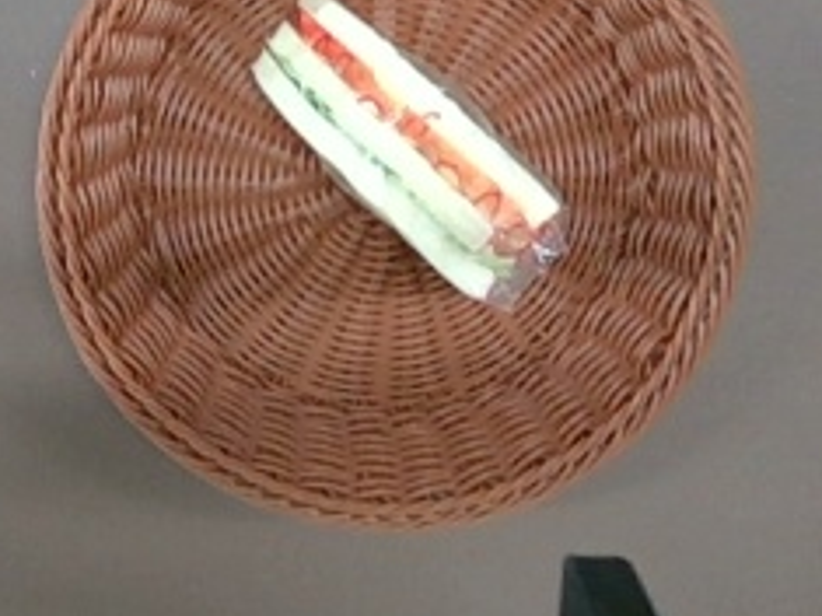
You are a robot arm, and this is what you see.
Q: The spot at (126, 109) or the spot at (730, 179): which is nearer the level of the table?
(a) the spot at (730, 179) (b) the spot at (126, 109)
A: (b)
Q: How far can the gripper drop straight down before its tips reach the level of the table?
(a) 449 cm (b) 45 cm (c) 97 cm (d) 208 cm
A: (b)
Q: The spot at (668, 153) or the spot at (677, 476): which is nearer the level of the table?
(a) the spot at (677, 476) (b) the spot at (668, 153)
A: (a)
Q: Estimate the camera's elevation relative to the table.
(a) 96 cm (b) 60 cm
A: (b)
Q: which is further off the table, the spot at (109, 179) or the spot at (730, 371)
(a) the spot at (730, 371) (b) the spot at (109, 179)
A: (b)
